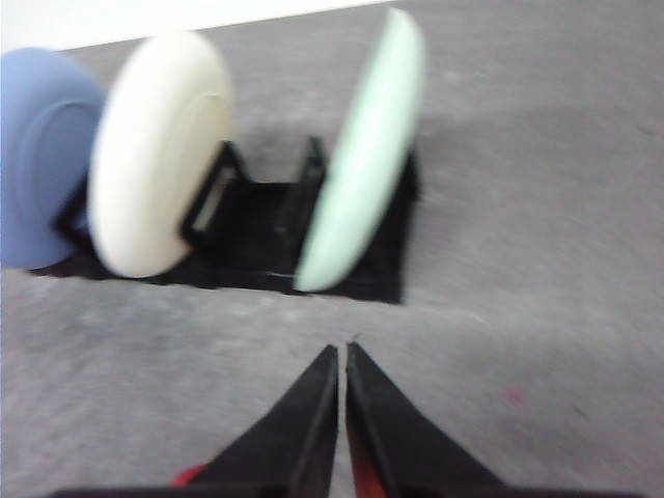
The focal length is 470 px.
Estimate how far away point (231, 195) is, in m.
0.448
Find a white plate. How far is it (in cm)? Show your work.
Pixel: (164, 125)
Edges: (115, 272), (197, 35)
Size in the image = √((197 − 115)² + (272 − 35)²) = 251 px
Physical size ≈ 18.0 cm
Depth = focal length × physical size ÷ size in the image = 470 × 18.0 ÷ 251 = 33.7 cm
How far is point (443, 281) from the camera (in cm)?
36.2
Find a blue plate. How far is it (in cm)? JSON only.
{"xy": [52, 101], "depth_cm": 36.7}
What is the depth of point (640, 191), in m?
0.365
